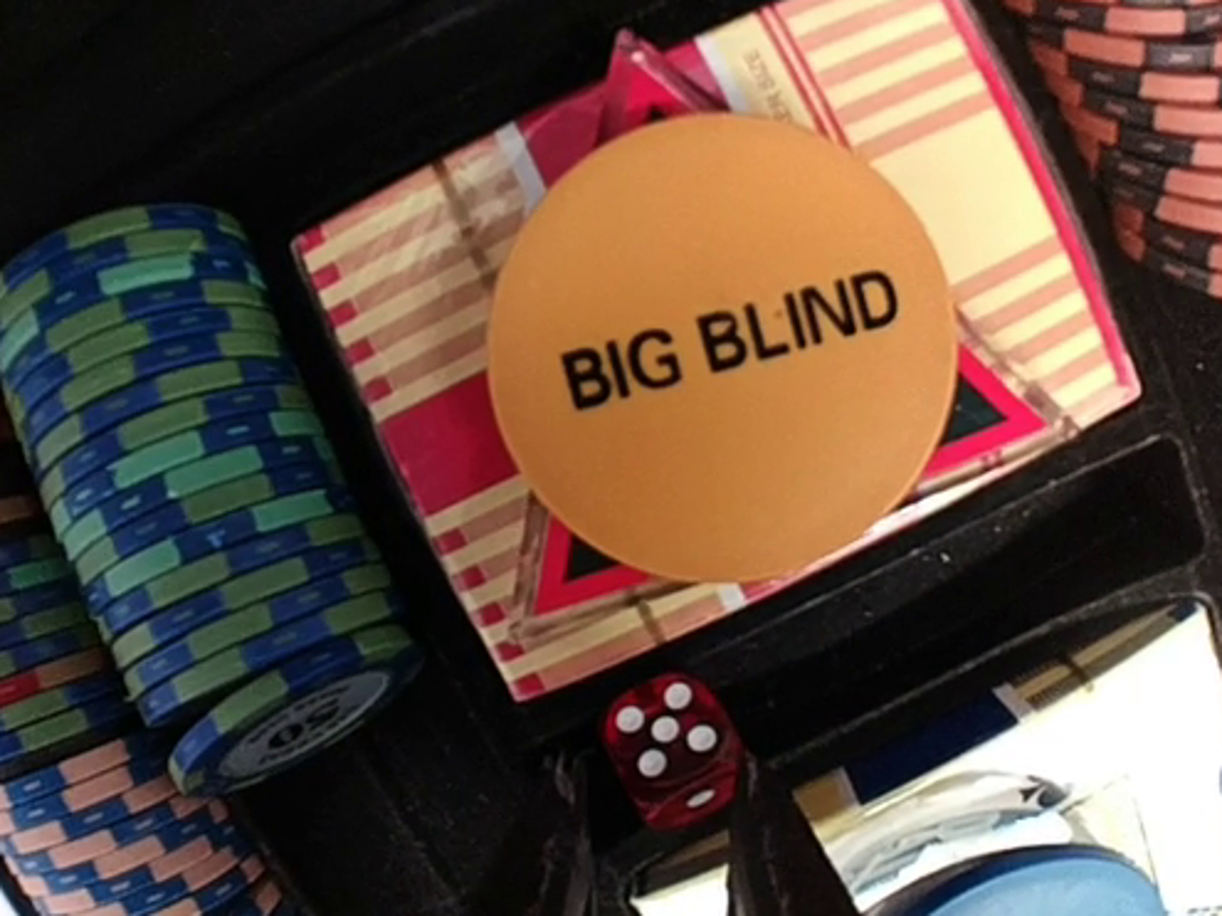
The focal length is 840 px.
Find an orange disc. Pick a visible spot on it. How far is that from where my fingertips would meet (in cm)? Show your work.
Where the fingertips would meet: at (662, 800), depth ≈ 9.4 cm
Orange disc: at (724, 327), depth ≈ 8.3 cm
Forward = object depth − fingertip depth = 8.3 − 9.4 = -1.1 cm
Right of the fingertips ≈ 0.6 cm
Down from the fingertips ≈ -5.7 cm
Distance = √(forward² + right² + down²) = √((-1.1)² + 0.6² + (-5.7)²) = 5.8 cm
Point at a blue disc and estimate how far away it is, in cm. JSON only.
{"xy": [1030, 912], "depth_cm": 8.6}
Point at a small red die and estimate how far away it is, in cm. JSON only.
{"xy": [675, 746], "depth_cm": 9.8}
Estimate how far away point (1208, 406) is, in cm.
11.7
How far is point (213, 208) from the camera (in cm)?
9.2
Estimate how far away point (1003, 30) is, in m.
0.098
